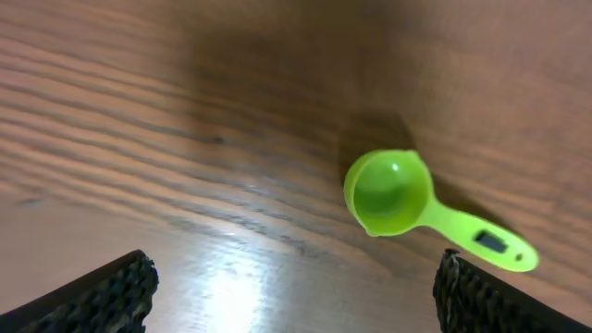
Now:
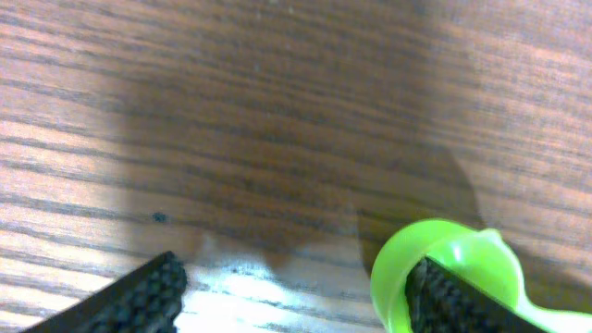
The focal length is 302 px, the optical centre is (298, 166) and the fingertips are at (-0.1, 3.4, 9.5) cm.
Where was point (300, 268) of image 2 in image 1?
[302, 179]
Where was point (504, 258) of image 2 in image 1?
[419, 170]
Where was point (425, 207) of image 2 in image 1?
[380, 146]
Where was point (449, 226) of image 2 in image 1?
[387, 151]
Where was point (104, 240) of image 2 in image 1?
[184, 151]
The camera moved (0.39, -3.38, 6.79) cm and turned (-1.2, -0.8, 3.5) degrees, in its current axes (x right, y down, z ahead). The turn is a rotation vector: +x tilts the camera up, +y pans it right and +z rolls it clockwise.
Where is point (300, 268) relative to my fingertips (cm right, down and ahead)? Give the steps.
Match in image 1: (302, 179)
Lens distortion: small
Corrected for the turn = (302, 179) rotated by (1.2, 0.8, -3.5) degrees = (307, 172)
Parallax in y = 172 − 268 = -96 px
Pixels from centre = 172 − 166 = 6 px
Depth = (focal length × move down − pixels from centre × move ahead) / parallax = (302 × (-3.38) − 6 × 6.79) / (-96) = (-1020.76 − 40.74) / (-96) = -1061.5 / (-96) = 11.1 cm
Right of the camera = (x − centre x) × depth / focal length = (300 − 298) × 11.1 / 302 = 0.1 cm
Down from the camera = (y − centre y) × depth / focal length = (268 − 166) × 11.1 / 302 = 3.7 cm
Offset = (right, down, depth) − fingertips = (0.1, 3.7, 11.1) − (-0.1, 3.4, 9.5) = (0.2, 0.3, 1.6) cm
Would the fingertips close on that exact spot? maybe
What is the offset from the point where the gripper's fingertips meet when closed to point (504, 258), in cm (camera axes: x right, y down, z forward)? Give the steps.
Match in image 1: (419, 170)
Lens distortion: small
Corrected for the turn = (419, 170) rotated by (1.2, 0.8, -3.5) degrees = (424, 156)
Parallax in y = 156 − 258 = -102 px
Pixels from centre = 156 − 166 = -10 px
Depth = (focal length × move down − pixels from centre × move ahead) / parallax = (302 × (-3.38) − (-10) × 6.79) / (-102) = (-1020.76 − (-67.9)) / (-102) = -952.86 / (-102) = 9.3 cm
Right of the camera = (x − centre x) × depth / focal length = (504 − 298) × 9.3 / 302 = 6.3 cm
Down from the camera = (y − centre y) × depth / focal length = (258 − 166) × 9.3 / 302 = 2.8 cm
Offset = (right, down, depth) − fingertips = (6.3, 2.8, 9.3) − (-0.1, 3.4, 9.5) = (6.4, -0.6, -0.2) cm
Would the fingertips close on that exact spot? no
